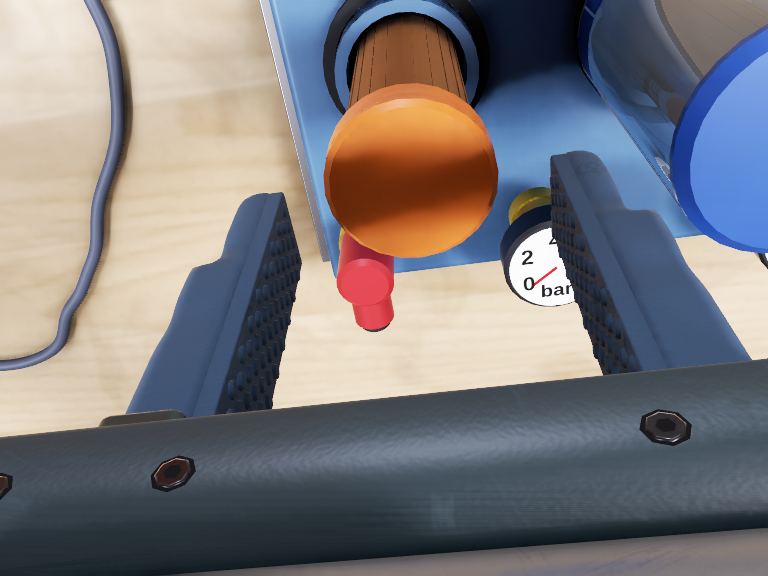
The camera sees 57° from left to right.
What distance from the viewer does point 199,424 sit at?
0.263 ft

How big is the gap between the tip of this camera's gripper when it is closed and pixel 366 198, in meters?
0.018

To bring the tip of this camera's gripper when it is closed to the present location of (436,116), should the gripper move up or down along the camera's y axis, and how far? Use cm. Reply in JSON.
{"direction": "up", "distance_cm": 2.2}

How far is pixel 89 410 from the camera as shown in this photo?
409mm

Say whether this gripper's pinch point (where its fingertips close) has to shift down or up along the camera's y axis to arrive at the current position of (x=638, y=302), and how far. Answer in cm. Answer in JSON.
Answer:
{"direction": "down", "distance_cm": 2.0}

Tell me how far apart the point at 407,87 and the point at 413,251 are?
4.1cm

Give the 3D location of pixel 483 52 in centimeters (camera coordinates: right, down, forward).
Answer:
(3.5, -8.4, 25.0)

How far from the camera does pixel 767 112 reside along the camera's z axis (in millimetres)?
153

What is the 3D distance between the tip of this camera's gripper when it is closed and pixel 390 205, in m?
0.015

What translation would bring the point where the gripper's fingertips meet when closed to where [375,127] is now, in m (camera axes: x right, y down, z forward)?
(-0.010, -0.020, 0.001)

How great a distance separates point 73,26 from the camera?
28.7 cm

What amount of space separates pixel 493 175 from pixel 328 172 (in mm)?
40

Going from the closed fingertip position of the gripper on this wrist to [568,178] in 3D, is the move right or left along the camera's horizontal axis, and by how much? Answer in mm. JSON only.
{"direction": "right", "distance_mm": 29}

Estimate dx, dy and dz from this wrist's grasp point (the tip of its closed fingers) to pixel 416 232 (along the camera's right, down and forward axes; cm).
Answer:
(0.0, 0.3, 1.7)

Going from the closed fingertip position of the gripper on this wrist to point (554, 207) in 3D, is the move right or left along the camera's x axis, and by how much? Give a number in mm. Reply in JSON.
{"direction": "right", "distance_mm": 30}

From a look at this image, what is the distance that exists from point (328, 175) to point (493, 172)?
0.131ft

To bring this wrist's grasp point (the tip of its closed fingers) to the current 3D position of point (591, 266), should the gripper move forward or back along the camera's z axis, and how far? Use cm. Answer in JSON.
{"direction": "back", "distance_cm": 4.4}

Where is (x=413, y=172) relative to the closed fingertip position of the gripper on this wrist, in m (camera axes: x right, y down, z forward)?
(-0.001, -0.010, 0.008)

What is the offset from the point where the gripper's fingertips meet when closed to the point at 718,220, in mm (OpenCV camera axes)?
(71, 2, 5)

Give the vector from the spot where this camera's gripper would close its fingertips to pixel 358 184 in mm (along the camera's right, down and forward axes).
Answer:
(-14, -8, 10)
